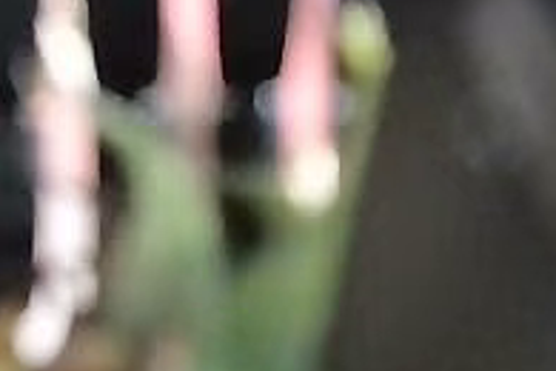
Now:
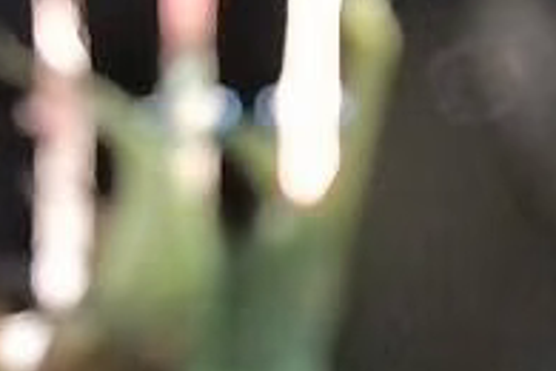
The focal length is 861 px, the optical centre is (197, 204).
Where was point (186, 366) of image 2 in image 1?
moved
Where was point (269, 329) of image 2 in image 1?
moved
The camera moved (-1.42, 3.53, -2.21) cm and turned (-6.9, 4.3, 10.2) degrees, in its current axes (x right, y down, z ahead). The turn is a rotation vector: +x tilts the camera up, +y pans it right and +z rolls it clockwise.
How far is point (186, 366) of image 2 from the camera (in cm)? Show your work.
In image 1: it moved, so can't triangulate
Depth by eye ≈ 9.5 cm
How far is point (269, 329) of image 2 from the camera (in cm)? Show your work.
In image 1: it moved, so can't triangulate
Depth by eye ≈ 9.2 cm
